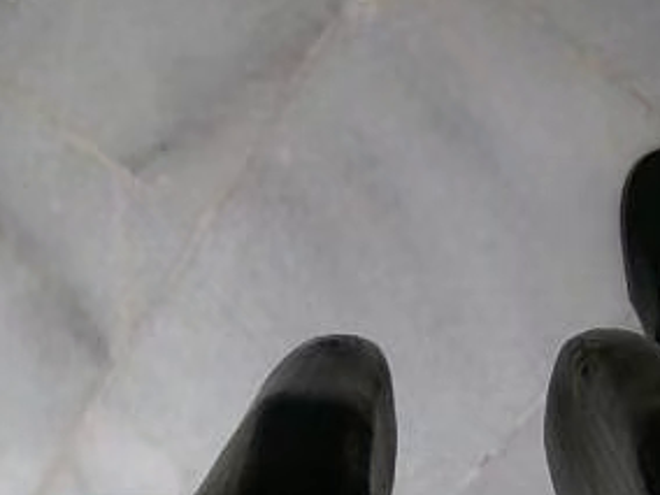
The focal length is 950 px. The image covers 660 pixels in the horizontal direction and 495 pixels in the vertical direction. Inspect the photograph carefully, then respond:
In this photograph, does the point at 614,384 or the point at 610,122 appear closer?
the point at 614,384

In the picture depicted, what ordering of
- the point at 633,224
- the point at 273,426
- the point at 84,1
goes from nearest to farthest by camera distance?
the point at 273,426 < the point at 633,224 < the point at 84,1

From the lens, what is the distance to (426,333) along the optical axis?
0.636 m

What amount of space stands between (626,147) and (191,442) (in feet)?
1.192

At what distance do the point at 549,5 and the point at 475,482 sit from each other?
0.316 m

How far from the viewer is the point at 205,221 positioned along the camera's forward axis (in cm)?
67.0

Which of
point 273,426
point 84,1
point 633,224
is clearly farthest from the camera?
point 84,1

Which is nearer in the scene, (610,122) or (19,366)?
(610,122)

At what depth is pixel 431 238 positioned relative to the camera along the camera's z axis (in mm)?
631

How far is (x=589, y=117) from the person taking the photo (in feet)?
1.968

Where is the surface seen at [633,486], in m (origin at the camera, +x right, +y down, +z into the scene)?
(0.022, 0.018, 0.068)

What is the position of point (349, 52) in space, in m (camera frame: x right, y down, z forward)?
(0.014, -0.128, 0.635)

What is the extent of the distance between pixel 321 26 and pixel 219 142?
10.5 centimetres

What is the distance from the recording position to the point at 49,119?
695 mm

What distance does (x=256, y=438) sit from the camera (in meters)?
0.074

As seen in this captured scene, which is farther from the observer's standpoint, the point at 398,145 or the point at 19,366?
the point at 19,366

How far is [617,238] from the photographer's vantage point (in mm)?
600

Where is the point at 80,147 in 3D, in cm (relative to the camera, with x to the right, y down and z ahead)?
(-17.5, -7.0, 69.1)

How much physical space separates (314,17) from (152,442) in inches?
12.64

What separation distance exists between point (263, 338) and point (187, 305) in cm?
6.0

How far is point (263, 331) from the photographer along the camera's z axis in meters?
0.666

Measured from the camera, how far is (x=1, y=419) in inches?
28.64

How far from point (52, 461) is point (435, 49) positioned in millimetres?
410
